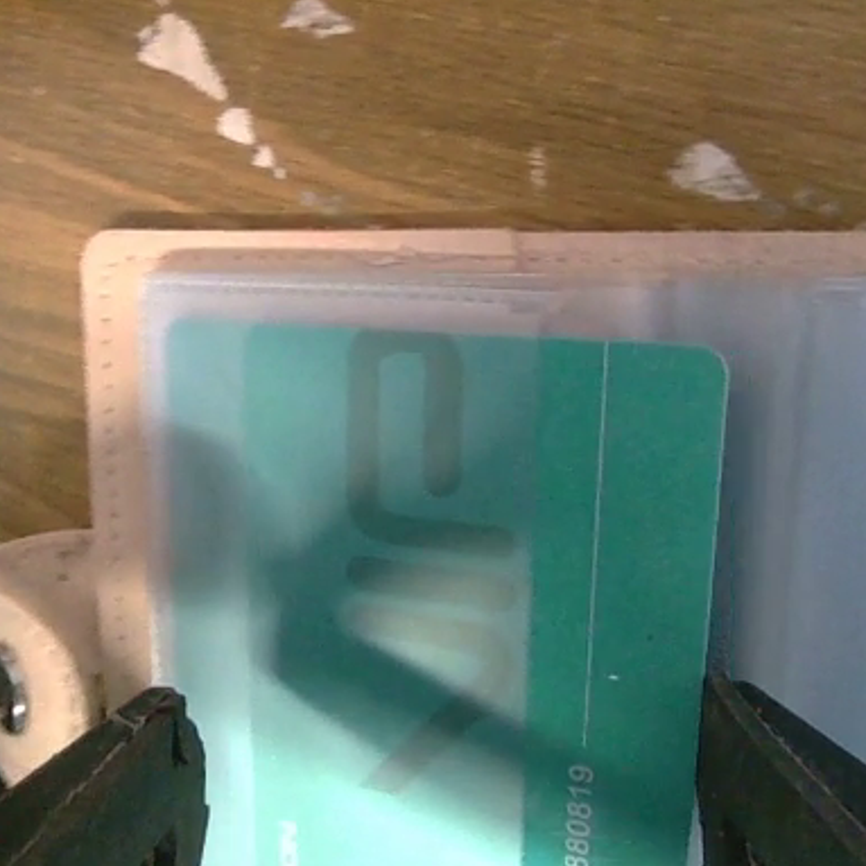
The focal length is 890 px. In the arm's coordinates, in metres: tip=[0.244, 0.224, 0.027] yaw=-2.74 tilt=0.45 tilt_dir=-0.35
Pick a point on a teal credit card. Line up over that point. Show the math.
Teal credit card: pixel (437, 584)
Spot straight below the gripper: (462, 715)
Offset right in the picture ~ -0.002 m
Offset up in the picture ~ 0.015 m
Picture right, in the arm's axes = (cos(yaw), sin(yaw)) = (cos(-2.74), sin(-2.74)) = (-0.920, -0.391)
Picture up, in the arm's axes = (-sin(yaw), cos(yaw)) = (0.391, -0.920)
Move = offset right * picture right + offset up * picture up = -0.002 * (-0.920, -0.391) + 0.015 * (0.391, -0.920) = (0.008, -0.013) m
New position = tip + move = (0.244, 0.224) + (0.008, -0.013) = (0.252, 0.211) m
Length of the move = sqrt(0.008**2 + (-0.013)**2) = 0.015 m
Already lined up (within 0.02 m)? 0.015 < 0.02, so yes
